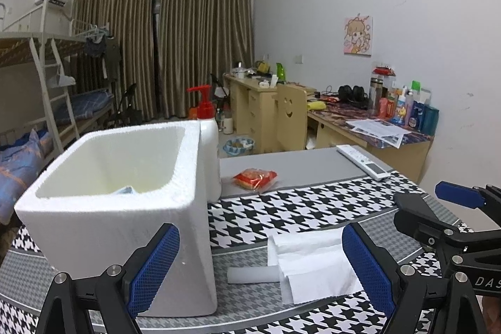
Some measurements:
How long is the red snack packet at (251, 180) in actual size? 7.7 centimetres.
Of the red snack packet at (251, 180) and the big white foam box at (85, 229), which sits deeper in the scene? The red snack packet.
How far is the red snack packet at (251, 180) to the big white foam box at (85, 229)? 32.1 centimetres.
